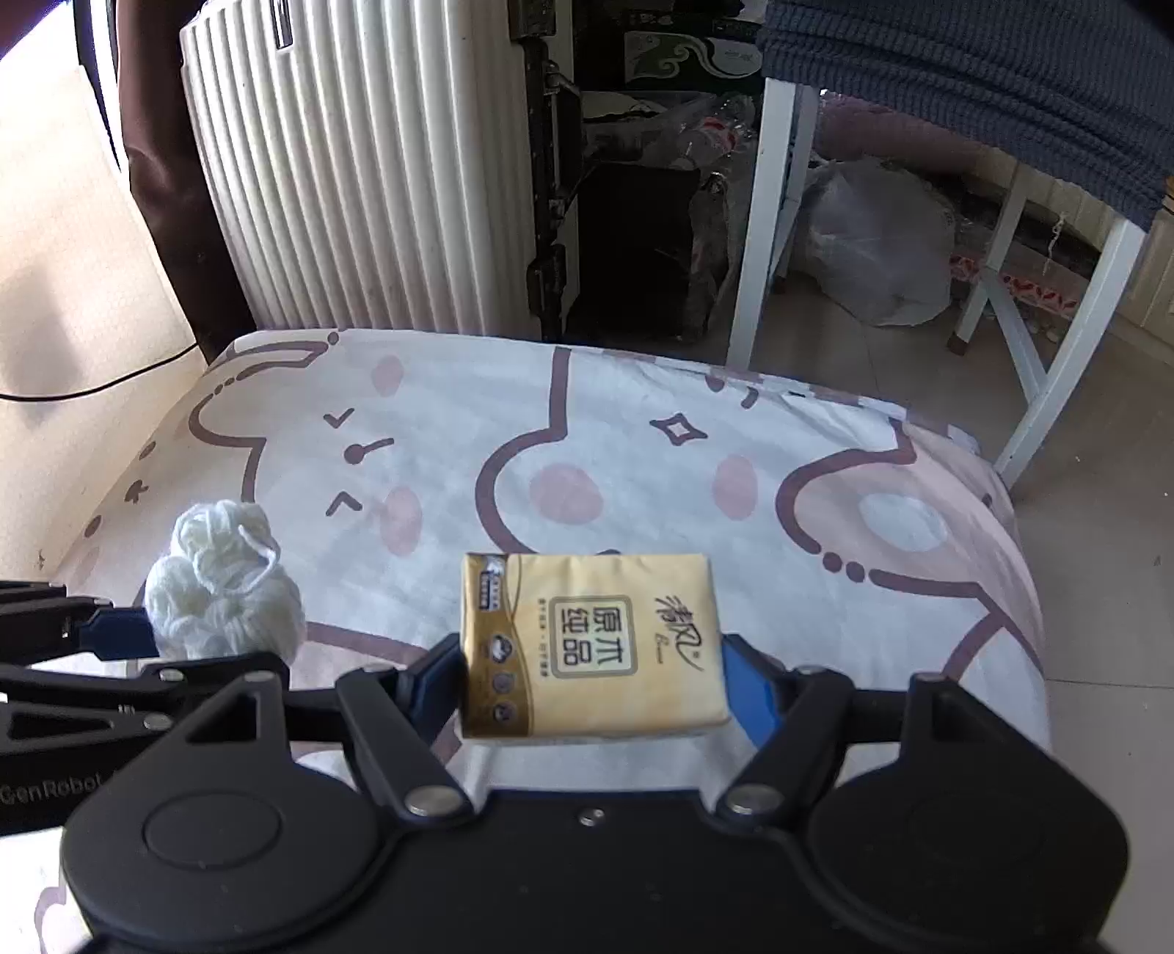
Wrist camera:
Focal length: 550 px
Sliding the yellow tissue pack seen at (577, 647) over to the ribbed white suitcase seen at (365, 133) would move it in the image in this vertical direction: up.
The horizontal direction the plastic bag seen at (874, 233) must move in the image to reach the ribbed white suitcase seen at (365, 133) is left.
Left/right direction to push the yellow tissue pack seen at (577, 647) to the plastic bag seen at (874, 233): right.
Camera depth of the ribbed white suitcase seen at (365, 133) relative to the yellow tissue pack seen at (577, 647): farther.
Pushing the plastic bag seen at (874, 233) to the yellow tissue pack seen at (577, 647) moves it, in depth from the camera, closer
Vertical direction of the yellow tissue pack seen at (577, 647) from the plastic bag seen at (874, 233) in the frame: down
